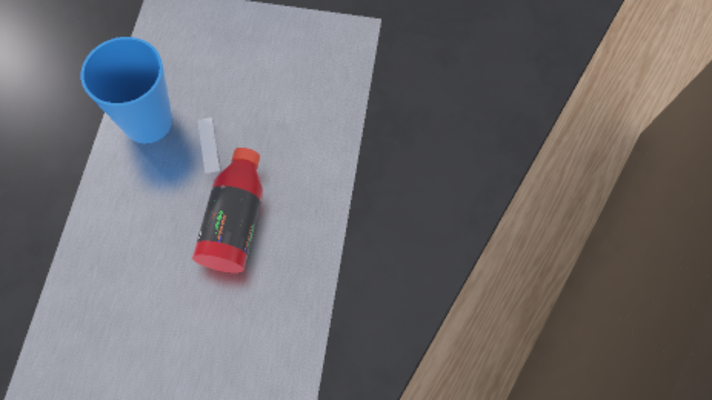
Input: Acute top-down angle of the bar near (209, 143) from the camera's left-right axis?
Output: about 77 deg
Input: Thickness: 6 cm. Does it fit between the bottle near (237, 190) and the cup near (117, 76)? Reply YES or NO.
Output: YES
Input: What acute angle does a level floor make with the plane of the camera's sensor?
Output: about 23 deg
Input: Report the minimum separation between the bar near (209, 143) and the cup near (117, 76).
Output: about 3 cm
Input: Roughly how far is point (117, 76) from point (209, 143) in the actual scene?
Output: about 13 cm
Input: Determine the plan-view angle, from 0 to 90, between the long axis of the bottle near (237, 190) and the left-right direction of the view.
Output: about 80 deg
